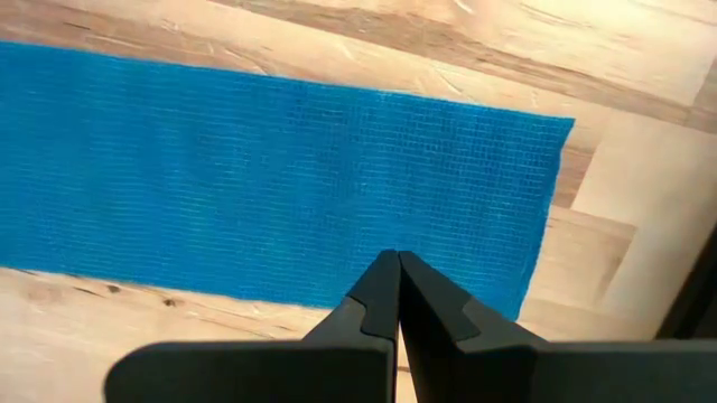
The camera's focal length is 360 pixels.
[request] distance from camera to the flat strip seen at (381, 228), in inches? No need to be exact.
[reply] 6in.
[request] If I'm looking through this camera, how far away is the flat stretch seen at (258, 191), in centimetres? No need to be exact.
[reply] 16cm.
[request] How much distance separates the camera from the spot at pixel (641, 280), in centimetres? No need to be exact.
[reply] 16cm.
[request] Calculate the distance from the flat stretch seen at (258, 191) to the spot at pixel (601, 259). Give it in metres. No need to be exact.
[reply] 0.15m.
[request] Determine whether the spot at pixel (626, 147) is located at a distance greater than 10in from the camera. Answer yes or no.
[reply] No.
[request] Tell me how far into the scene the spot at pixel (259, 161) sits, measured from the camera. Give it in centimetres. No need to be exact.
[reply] 15cm.
